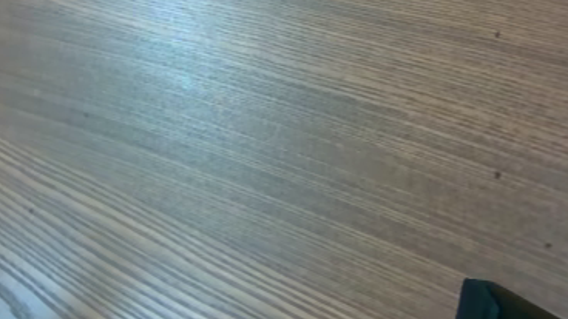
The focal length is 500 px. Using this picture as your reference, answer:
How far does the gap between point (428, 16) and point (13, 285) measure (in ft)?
1.243

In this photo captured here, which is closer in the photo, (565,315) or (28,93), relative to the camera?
(565,315)

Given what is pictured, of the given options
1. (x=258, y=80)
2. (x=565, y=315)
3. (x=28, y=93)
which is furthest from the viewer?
(x=28, y=93)

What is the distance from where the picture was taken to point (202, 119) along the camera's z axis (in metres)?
0.360

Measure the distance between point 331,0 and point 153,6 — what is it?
13.8cm

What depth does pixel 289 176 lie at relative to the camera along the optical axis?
34.2cm

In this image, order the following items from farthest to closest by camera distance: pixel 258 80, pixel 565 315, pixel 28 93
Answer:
pixel 28 93, pixel 258 80, pixel 565 315

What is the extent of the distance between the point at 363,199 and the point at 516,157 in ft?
0.298

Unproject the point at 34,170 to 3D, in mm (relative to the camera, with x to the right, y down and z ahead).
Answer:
(-208, 10, 398)

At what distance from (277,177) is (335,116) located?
0.057m

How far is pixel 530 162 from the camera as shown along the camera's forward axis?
30.5 centimetres

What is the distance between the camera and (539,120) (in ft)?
1.000

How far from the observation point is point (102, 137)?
1.252ft

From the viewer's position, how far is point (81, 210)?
384 millimetres

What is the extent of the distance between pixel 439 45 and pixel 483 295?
0.826 ft

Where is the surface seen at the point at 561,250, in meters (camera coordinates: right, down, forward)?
(0.152, 0.050, 0.300)

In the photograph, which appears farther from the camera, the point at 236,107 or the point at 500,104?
the point at 236,107

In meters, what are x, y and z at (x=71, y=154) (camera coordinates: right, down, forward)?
(-0.172, -0.003, 0.388)

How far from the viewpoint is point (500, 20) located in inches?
12.25

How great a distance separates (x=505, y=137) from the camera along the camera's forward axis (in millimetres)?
309

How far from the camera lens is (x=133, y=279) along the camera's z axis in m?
0.370

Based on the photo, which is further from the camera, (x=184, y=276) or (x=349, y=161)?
(x=184, y=276)

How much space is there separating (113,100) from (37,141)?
0.262 ft
